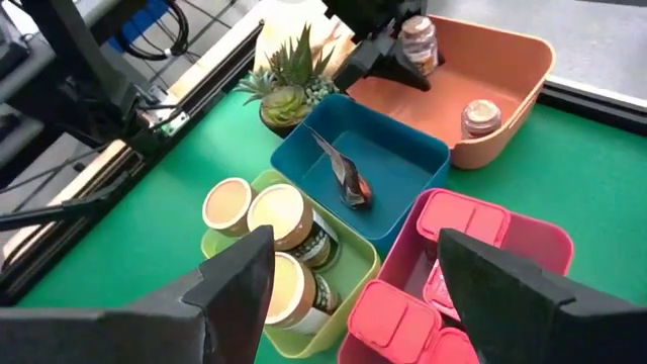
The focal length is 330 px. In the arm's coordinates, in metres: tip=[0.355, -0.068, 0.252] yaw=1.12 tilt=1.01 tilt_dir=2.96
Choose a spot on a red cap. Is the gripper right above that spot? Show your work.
Red cap: at (394, 323)
Spot straight below the gripper: (430, 327)
Offset right in the image ≈ -0.026 m
Offset up in the image ≈ 0.005 m
Image right, in the arm's axes = (cos(yaw), sin(yaw)) = (cos(1.12), sin(1.12)) = (0.436, 0.900)
Image up, in the arm's axes = (-sin(yaw), cos(yaw)) = (-0.900, 0.436)
Move = offset right · image right + offset up · image up = -0.026 · (0.436, 0.900) + 0.005 · (-0.900, 0.436) = (-0.016, -0.021) m
Target = tip + move = (0.355, -0.068) + (-0.016, -0.021) = (0.339, -0.089) m
Length of the move = √((-0.016)² + (-0.021)²) = 0.026 m
Lined up (within 0.02 m)? 0.026 ≥ 0.02, so no
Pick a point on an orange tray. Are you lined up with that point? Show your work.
Orange tray: at (499, 61)
Spot straight below the gripper: (430, 327)
Offset right in the image ≈ 0.124 m
Offset up in the image ≈ 0.289 m
Image right, in the arm's axes = (cos(yaw), sin(yaw)) = (cos(1.12), sin(1.12)) = (0.436, 0.900)
Image up, in the arm's axes = (-sin(yaw), cos(yaw)) = (-0.900, 0.436)
Move = offset right · image right + offset up · image up = 0.124 · (0.436, 0.900) + 0.289 · (-0.900, 0.436) = (-0.206, 0.238) m
Target = tip + move = (0.355, -0.068) + (-0.206, 0.238) = (0.149, 0.170) m
Length of the move = √((-0.206)² + 0.238²) = 0.315 m
Lined up (within 0.02 m)? 0.315 ≥ 0.02, so no
